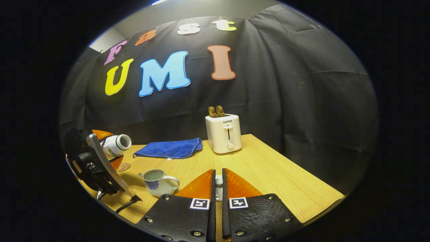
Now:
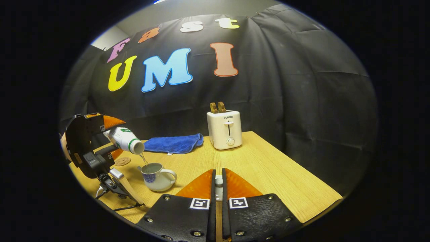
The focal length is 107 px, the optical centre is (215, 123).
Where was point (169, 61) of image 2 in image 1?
[166, 64]
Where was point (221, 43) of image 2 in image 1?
[218, 46]
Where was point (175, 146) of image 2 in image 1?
[175, 151]
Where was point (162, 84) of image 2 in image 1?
[159, 88]
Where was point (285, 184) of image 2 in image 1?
[286, 186]
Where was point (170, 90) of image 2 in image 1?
[168, 94]
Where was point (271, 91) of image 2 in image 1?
[269, 94]
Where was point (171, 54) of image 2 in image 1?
[169, 57]
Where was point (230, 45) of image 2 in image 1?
[227, 48]
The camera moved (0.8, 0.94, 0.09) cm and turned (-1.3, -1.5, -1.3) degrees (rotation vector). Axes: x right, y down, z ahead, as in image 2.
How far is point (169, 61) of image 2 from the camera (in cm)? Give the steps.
In image 1: (166, 64)
Lens distortion: too large to triangulate
Depth ≈ 56.3 cm
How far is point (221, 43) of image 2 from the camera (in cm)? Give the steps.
In image 1: (218, 46)
Lens distortion: too large to triangulate
Depth ≈ 57.5 cm
